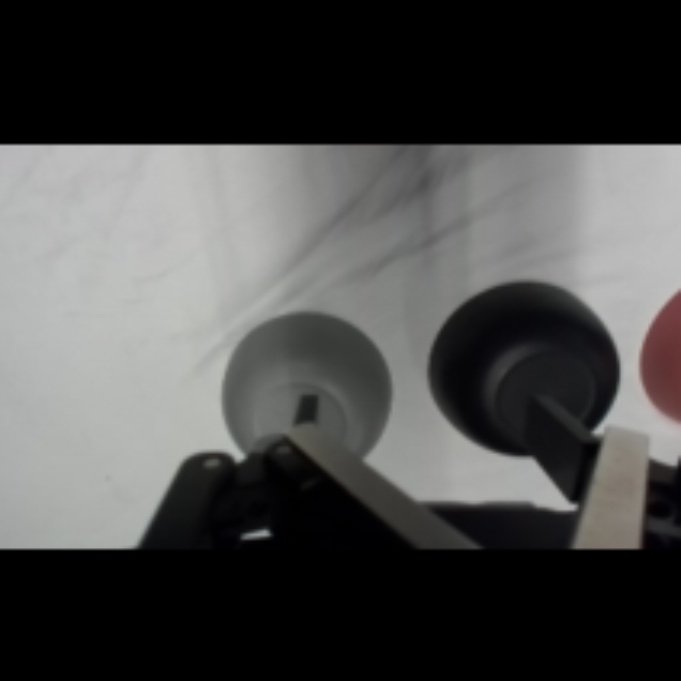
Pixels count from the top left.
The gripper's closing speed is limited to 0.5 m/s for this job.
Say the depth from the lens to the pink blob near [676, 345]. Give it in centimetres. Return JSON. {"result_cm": 36}
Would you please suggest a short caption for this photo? Robot gripper above bowls
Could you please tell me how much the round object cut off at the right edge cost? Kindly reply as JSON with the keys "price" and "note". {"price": null, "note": "The price can't be told from the photo."}
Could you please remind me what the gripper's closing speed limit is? 0.5 m/s
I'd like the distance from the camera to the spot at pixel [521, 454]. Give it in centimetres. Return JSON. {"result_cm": 36}
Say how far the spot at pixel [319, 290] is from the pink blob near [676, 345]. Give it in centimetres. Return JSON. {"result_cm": 34}
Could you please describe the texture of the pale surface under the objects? Smooth with wrinkles or creases
